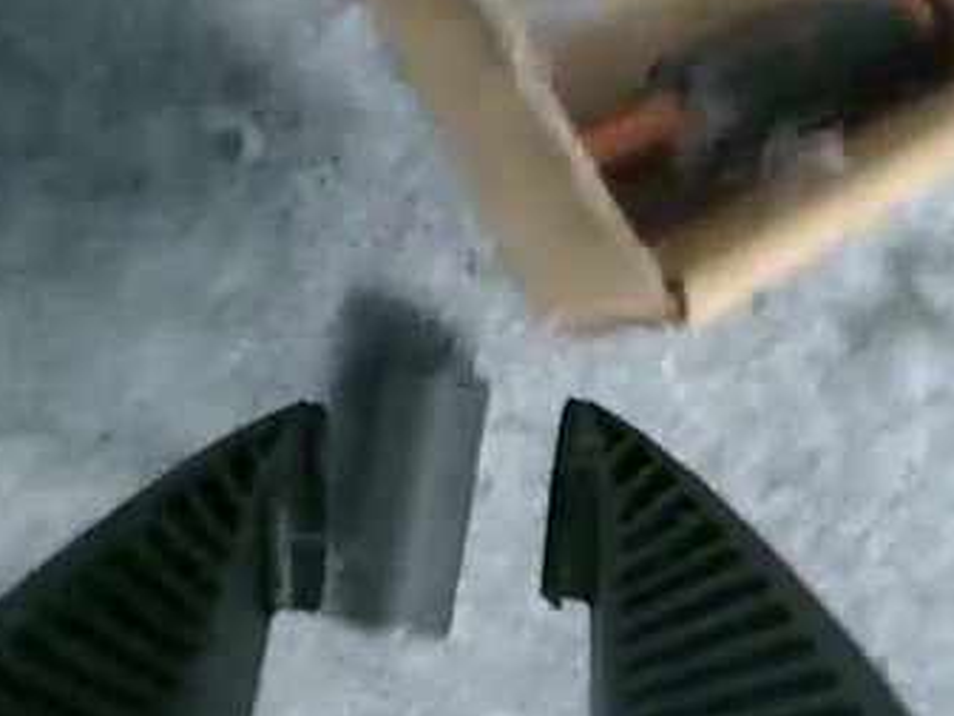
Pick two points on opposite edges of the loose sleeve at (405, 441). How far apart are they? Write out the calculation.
Real size ≈ 4.4 cm
Endpoints: (384, 629), (420, 307)
Size in pixels = sqrt((420 - 384)^2 + (629 - 307)^2) = 324 px
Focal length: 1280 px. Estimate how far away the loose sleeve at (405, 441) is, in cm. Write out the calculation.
Depth = focal length * real size / size in pixels = 1280 * 4.4 / 324 = 17.4 cm
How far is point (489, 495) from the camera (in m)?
0.184
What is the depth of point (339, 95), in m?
0.187
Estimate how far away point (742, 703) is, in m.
0.088
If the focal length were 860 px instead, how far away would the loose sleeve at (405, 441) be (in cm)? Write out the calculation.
Depth = focal length * real size / size in pixels = 860 * 4.4 / 324 = 11.7 cm
